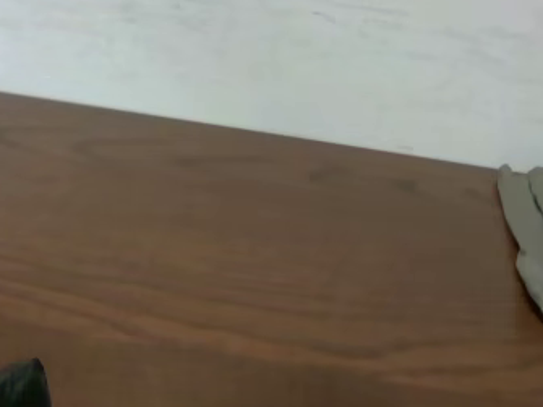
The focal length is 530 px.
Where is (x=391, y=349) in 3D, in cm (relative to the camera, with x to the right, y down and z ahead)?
(7.8, 9.5, 33.6)

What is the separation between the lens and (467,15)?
0.517m

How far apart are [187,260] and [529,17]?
1.340 feet

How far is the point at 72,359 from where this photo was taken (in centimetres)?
30.6

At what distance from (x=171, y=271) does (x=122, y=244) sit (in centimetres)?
4.9

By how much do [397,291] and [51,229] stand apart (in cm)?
26.6

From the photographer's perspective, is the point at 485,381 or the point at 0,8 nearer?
the point at 485,381

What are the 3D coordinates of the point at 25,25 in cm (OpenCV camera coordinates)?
(-26.8, -19.5, 59.2)

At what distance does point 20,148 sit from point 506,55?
49.2 centimetres

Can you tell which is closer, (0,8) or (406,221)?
(406,221)

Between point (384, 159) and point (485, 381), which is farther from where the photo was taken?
point (384, 159)

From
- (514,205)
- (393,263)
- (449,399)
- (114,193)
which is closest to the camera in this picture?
(449,399)

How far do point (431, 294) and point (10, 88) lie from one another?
52.8cm

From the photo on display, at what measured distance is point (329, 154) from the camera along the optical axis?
0.581 metres

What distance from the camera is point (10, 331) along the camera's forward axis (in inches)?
12.57

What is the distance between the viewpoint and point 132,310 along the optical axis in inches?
13.53

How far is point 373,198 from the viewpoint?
0.506 meters

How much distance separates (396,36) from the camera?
53.7 cm

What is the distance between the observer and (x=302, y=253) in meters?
0.415

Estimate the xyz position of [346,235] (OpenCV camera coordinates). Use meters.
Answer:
(0.064, 0.028, 0.445)

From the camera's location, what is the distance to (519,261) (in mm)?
427

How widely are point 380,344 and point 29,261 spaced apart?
24.7cm

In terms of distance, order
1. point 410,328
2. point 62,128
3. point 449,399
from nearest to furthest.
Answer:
point 449,399
point 410,328
point 62,128
